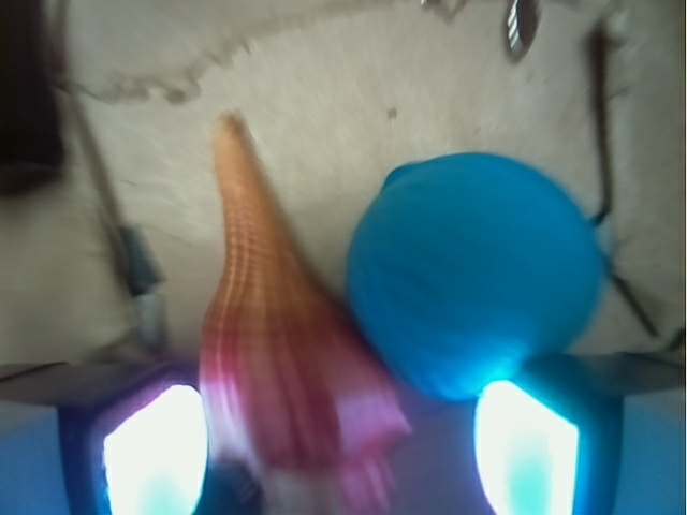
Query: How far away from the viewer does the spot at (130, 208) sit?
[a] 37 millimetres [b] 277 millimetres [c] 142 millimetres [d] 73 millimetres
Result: d
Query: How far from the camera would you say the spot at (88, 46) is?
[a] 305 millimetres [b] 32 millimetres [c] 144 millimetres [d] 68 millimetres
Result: d
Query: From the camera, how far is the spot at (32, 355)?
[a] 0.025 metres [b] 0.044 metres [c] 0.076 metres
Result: c
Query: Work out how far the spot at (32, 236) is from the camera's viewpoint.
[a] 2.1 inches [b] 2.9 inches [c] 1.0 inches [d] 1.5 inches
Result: b
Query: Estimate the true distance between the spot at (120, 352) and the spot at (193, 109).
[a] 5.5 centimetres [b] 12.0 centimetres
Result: a
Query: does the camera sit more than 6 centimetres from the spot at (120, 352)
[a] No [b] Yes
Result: b
